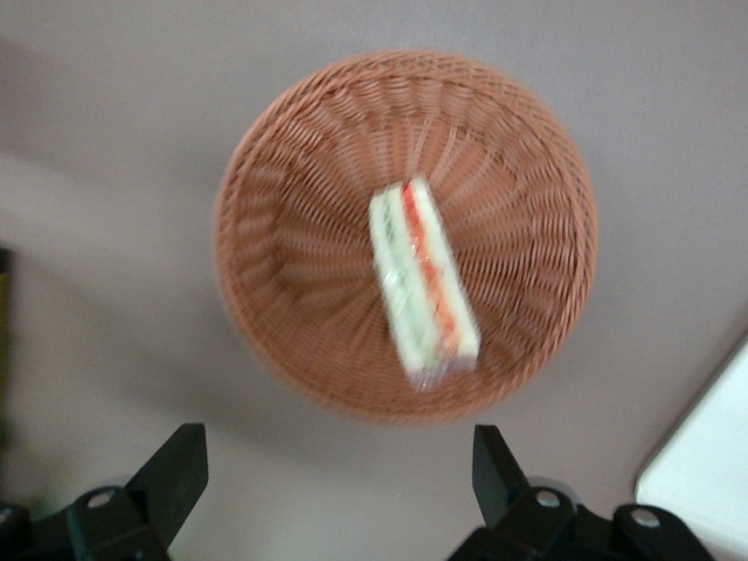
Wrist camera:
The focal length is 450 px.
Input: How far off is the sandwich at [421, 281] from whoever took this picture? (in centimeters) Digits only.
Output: 30.8
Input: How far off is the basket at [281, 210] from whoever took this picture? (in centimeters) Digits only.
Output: 38.8
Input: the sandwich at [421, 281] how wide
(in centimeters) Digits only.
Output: 5.4
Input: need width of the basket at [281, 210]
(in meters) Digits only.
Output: 0.287
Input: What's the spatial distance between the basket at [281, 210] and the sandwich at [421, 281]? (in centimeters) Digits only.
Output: 15.1
